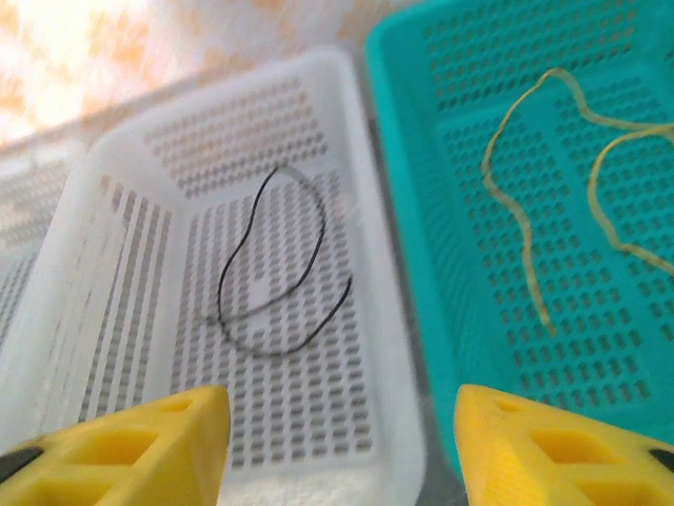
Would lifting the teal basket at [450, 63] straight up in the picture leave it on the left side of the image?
No.
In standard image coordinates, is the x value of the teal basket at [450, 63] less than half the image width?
No.
